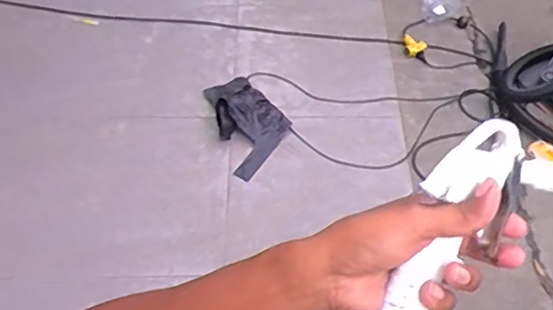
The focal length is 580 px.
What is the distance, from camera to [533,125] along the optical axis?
2.016 metres

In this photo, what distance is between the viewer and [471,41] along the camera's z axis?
7.461 feet

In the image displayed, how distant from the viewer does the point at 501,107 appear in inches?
79.25

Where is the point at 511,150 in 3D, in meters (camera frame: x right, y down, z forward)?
(0.152, -0.003, 0.369)

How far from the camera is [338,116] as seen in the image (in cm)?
200.4

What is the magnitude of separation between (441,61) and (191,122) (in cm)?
95.7

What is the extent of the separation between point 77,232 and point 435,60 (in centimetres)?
138.0

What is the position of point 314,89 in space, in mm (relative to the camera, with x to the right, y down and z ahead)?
(133, -230, 2034)

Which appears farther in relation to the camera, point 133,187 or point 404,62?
point 404,62

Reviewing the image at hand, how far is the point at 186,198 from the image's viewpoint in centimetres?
185.9

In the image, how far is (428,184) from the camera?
0.355 m

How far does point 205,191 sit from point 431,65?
969 millimetres

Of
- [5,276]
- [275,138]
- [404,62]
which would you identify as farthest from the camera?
[404,62]

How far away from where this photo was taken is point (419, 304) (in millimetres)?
368

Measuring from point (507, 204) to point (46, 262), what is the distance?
62.26 inches

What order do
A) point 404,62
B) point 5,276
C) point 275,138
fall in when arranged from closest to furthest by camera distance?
point 5,276
point 275,138
point 404,62

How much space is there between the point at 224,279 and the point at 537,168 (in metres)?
0.227

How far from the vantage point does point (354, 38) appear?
2224 millimetres

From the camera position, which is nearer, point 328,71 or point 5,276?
point 5,276

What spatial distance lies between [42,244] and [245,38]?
1.022m

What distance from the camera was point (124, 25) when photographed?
211.2 cm

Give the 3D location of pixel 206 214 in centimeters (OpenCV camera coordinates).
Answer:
(-21.9, 18.7, 184.0)

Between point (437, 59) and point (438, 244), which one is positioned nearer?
point (438, 244)
